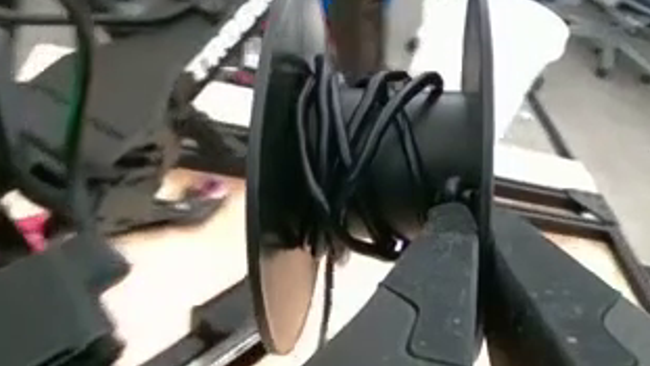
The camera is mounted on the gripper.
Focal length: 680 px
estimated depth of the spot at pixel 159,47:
34.8 cm.
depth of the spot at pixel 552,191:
88.8 cm.
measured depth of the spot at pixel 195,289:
62.0 cm.
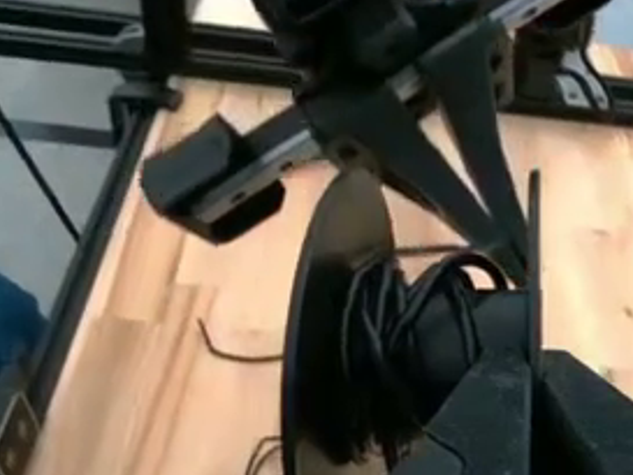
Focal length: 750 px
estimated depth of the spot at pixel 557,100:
75.0 cm.
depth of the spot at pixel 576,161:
71.0 cm.
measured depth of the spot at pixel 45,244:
164.6 cm.
